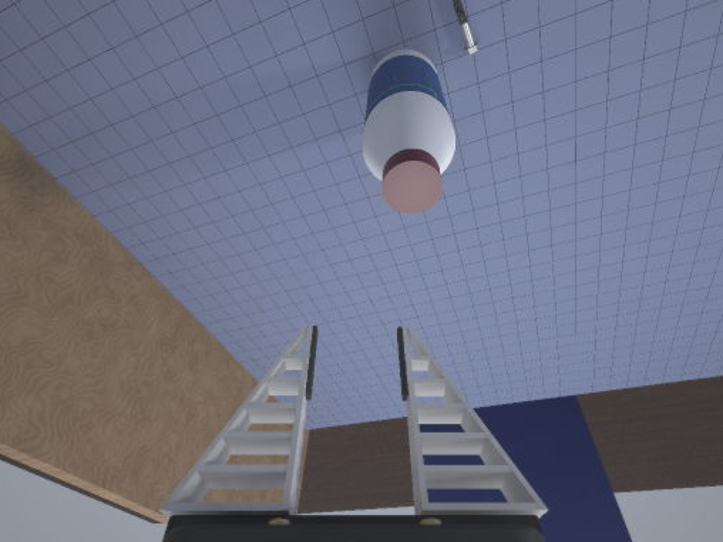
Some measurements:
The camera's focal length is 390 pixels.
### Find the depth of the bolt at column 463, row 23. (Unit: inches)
Approx. 10 in

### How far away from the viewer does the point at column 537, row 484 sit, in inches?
Approx. 46 in

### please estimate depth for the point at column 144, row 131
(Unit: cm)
Approx. 34 cm

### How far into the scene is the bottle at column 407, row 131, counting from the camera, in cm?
Approx. 20 cm

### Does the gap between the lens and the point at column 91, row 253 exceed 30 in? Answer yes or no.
No

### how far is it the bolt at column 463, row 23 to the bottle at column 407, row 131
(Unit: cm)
Approx. 12 cm

